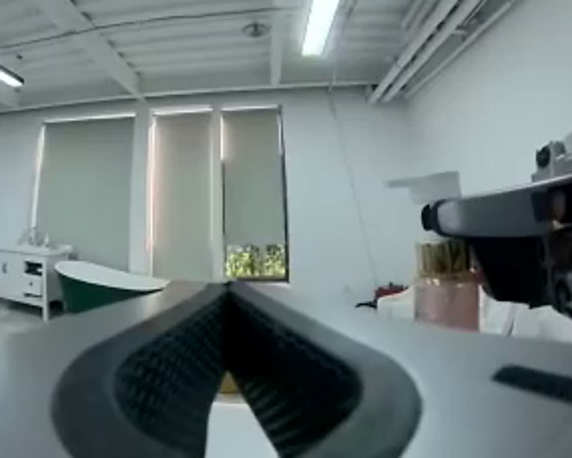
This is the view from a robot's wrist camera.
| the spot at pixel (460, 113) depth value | 263.8cm |
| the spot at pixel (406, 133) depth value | 359.2cm |
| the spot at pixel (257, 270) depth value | 369.2cm |
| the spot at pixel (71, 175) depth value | 330.3cm |
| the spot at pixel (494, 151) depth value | 231.9cm |
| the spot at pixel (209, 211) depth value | 354.4cm |
